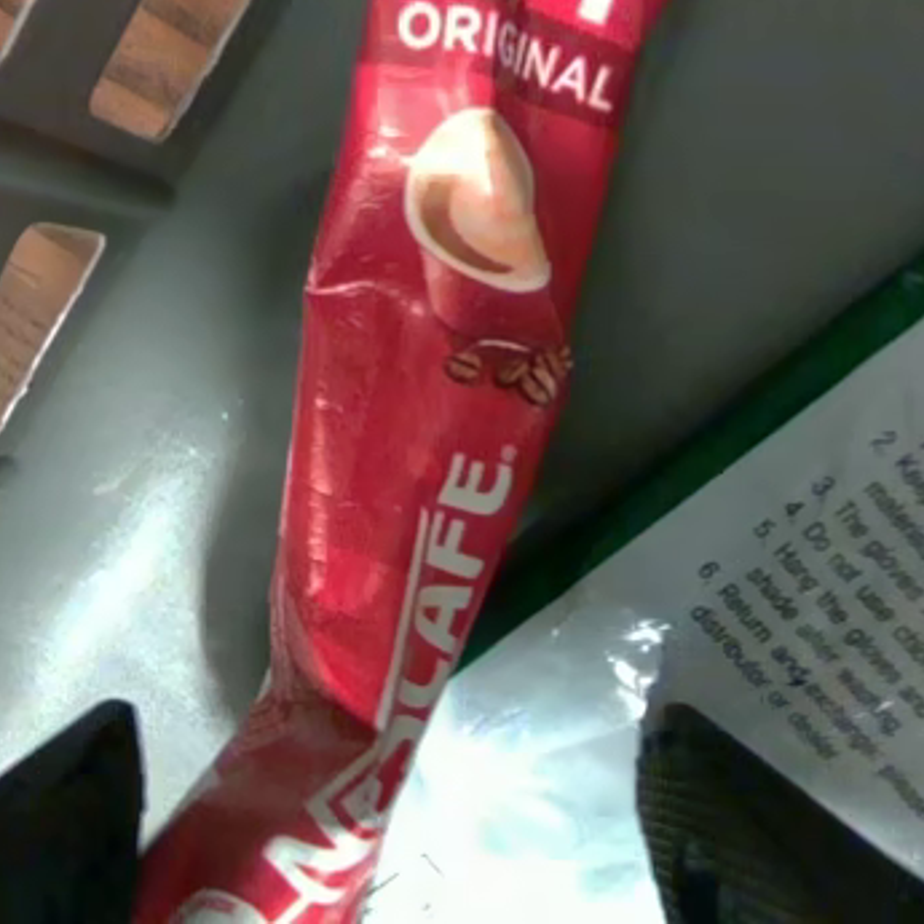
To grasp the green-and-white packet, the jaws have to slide right.
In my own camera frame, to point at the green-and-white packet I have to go up.
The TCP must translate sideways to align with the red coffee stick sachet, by 0.2in to the right.
